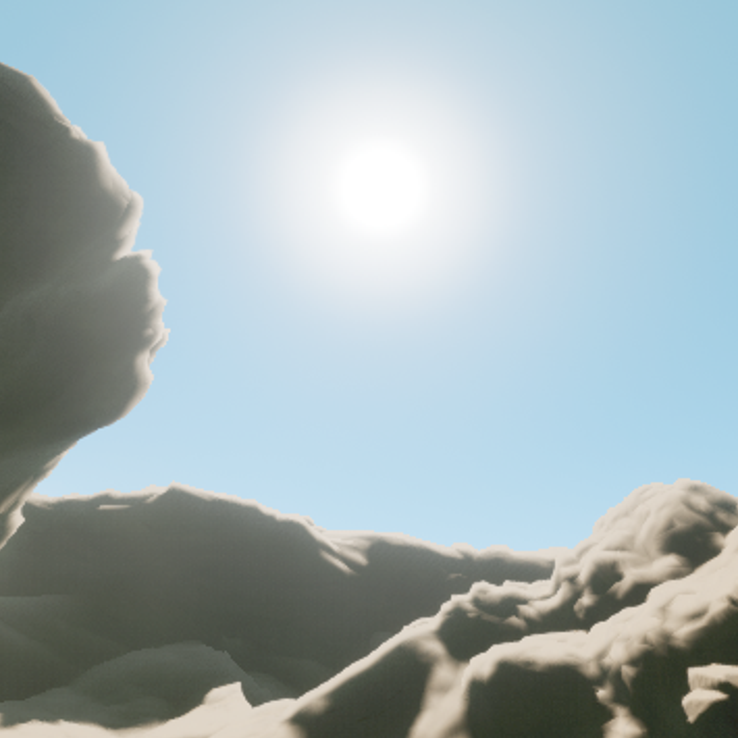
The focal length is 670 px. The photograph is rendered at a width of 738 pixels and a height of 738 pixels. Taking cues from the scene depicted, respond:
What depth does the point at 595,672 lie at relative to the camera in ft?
77.8

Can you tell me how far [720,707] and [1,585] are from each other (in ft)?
158

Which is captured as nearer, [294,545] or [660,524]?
[660,524]

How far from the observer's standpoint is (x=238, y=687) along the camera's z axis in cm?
3409

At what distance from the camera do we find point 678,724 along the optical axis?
18460 millimetres

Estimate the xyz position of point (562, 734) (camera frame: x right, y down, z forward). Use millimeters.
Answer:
(7141, 13435, 23127)

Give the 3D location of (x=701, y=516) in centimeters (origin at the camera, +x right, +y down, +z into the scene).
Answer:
(1596, 711, 2997)

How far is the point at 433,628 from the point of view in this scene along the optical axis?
3343cm

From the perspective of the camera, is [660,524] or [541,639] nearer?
[541,639]

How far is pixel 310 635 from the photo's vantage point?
52508 millimetres

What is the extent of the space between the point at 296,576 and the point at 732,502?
3352 cm

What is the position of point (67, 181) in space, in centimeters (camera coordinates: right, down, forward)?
(-884, -550, 2119)

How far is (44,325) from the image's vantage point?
24.3 meters

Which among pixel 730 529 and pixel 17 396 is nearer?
pixel 17 396

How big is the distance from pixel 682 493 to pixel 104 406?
26.9 metres

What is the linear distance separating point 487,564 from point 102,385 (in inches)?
1944

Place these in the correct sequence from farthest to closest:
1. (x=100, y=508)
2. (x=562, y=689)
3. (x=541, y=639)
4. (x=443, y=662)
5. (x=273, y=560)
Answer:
(x=273, y=560), (x=100, y=508), (x=443, y=662), (x=541, y=639), (x=562, y=689)

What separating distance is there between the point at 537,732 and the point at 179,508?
32.0 metres

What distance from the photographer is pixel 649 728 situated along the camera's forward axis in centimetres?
1961

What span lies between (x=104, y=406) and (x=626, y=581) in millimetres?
22808

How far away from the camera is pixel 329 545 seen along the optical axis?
182 feet

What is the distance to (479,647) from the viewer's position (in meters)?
31.6

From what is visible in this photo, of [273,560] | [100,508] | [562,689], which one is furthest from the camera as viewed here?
[273,560]
